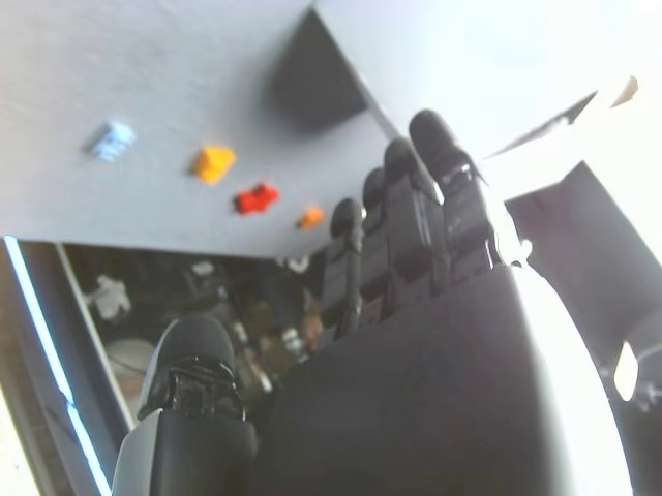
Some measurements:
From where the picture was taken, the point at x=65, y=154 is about 267 mm away.
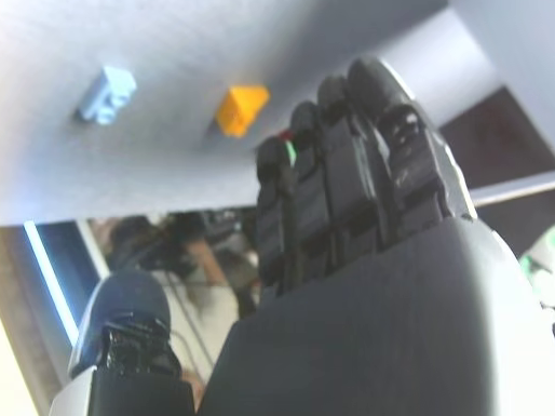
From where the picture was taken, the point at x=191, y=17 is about 187 mm away.
